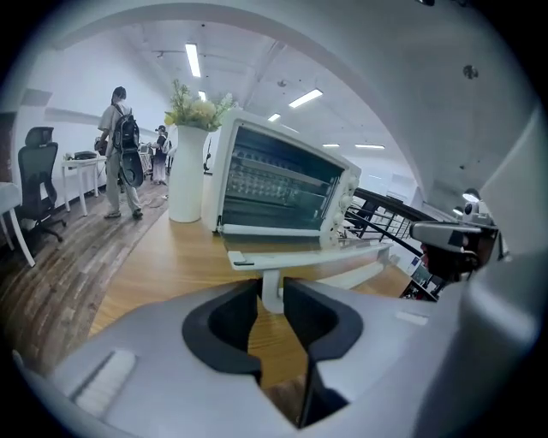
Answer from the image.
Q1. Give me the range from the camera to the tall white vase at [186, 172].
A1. Approximately 272 mm.

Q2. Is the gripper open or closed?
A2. The gripper is partly open, with a gap between its jaws.

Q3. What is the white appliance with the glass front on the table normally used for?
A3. Baking or toasting food

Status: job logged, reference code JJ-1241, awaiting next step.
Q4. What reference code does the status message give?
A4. The reference code is JJ-1241.

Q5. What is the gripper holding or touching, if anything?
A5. The gripper's jaws are at the handle of the white appliance's open door.

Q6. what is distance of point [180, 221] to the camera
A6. Approximately 309 mm.

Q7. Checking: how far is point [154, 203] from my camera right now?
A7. Approximately 1825 mm.

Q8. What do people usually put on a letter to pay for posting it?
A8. A postage stamp

